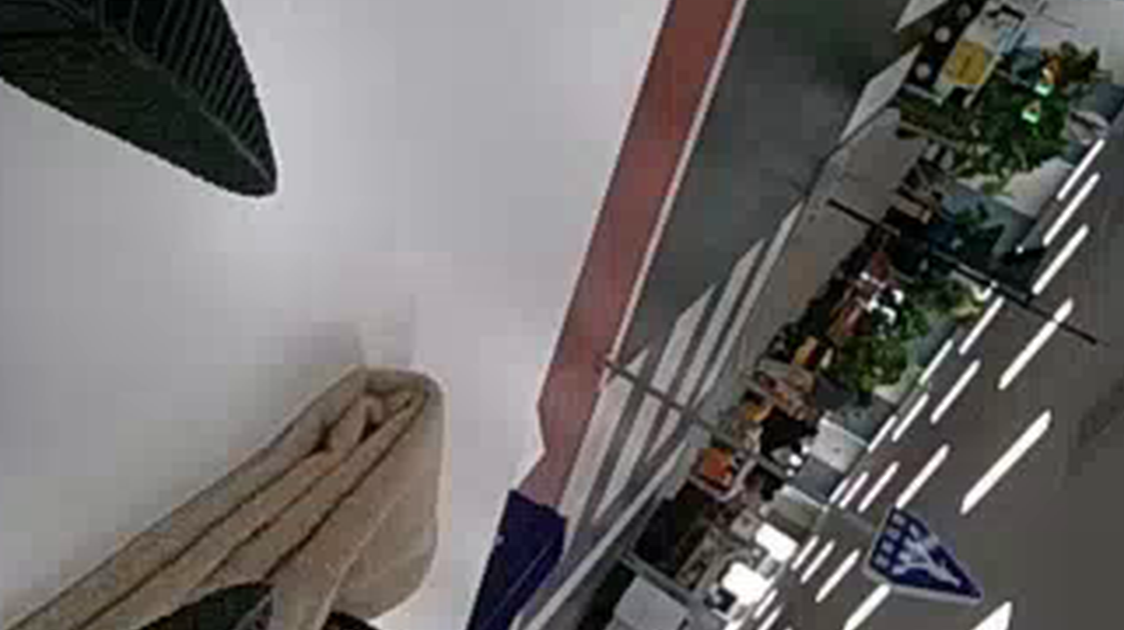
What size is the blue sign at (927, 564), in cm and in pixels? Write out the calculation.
Real size ≈ 50.5 cm
Endpoints: (876, 539), (982, 592)
Apparent size = √((982 − 876)² + (592 − 539)²) = 119 px
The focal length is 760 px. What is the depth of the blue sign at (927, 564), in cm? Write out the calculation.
Distance from the camera = focal length × real size / apparent size = 760 × 50.5 / 119 = 322.5 cm
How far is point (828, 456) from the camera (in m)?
10.22
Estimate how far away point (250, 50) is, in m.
0.24
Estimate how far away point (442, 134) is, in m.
0.35
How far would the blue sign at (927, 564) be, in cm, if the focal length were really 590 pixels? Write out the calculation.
Distance from the camera = focal length × real size / apparent size = 590 × 50.5 / 119 = 250.4 cm
